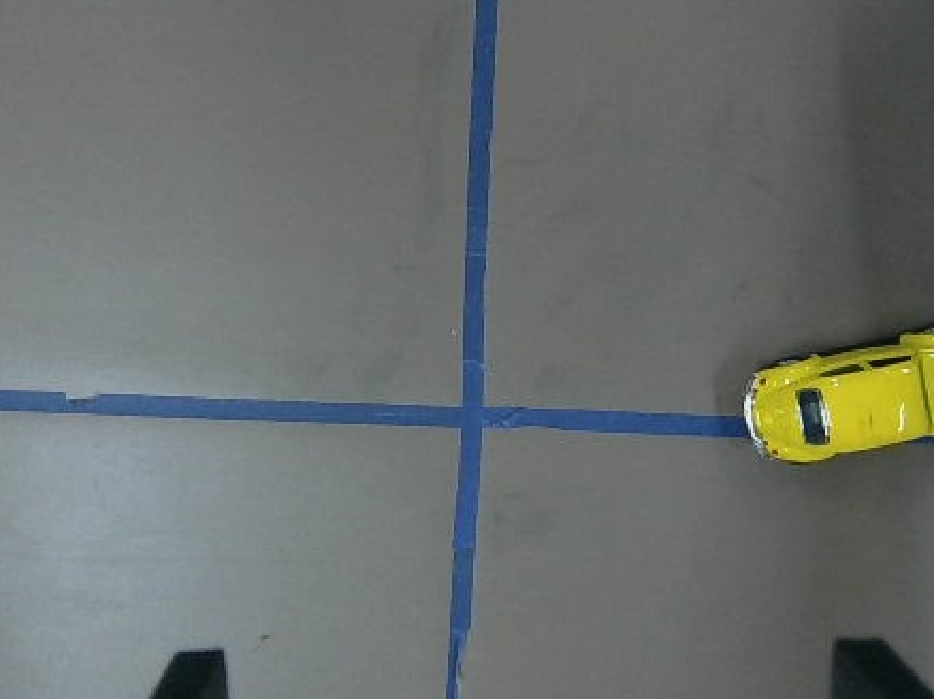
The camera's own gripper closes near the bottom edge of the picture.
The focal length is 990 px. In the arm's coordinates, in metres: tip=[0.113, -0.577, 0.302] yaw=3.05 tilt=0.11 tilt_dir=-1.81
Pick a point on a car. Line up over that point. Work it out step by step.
Car: pixel (860, 399)
Going straight down, the gripper lands at: (468, 428)
Error right in the image ≈ 0.171 m
Error up in the image ≈ 0.014 m
Image right, in the arm's axes = (cos(yaw), sin(yaw)) = (cos(3.05), sin(3.05)) = (-0.996, 0.091)
Image up, in the arm's axes = (-sin(yaw), cos(yaw)) = (-0.091, -0.996)
Move = error right * image right + error up * image up = 0.171 * (-0.996, 0.091) + 0.014 * (-0.091, -0.996) = (-0.172, 0.002) m
Goal = tip + move = (0.113, -0.577) + (-0.172, 0.002) = (-0.059, -0.575) m
Length of the move = sqrt((-0.172)^2 + 0.002^2) = 0.172 m
Already lined up (within 0.02 m)? 0.172 >= 0.02, so no
